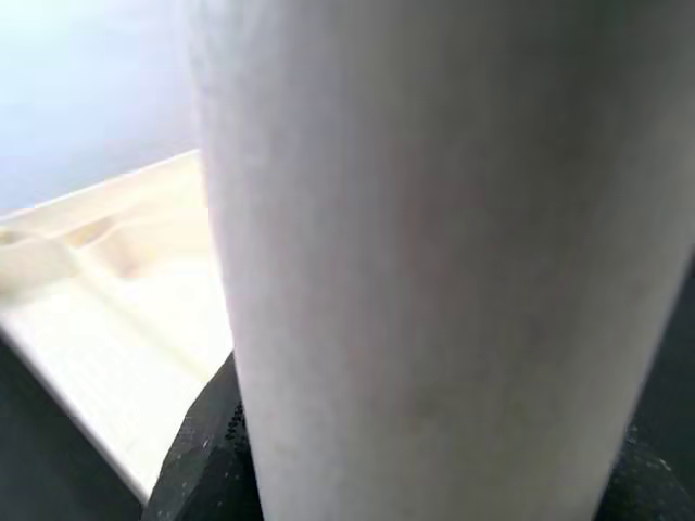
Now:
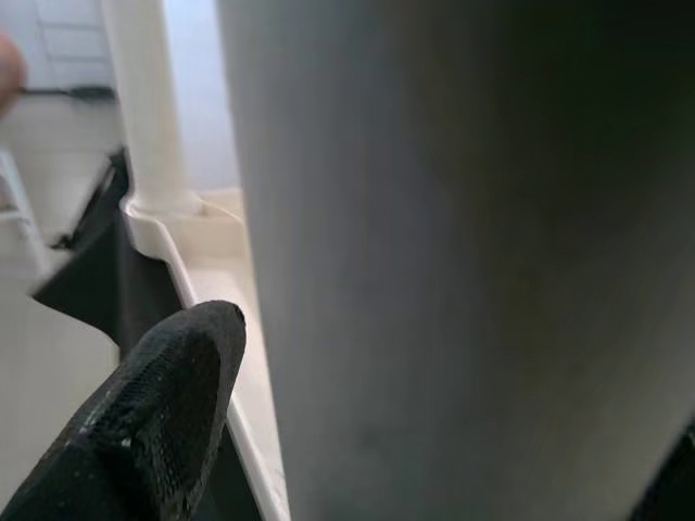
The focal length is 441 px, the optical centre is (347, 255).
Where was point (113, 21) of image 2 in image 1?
out of view
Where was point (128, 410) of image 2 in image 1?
on the gripper
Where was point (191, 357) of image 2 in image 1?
on the gripper
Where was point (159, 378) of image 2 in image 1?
on the gripper
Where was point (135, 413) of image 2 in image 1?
on the gripper
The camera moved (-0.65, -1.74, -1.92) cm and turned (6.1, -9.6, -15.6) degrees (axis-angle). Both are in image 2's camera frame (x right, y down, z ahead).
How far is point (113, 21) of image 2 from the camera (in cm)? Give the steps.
Match in image 1: out of view, so can't triangulate
Depth ≈ 29.7 cm
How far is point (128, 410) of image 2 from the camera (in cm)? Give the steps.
Match in image 1: it moves with the camera, so can't triangulate
Depth ≈ 6.0 cm
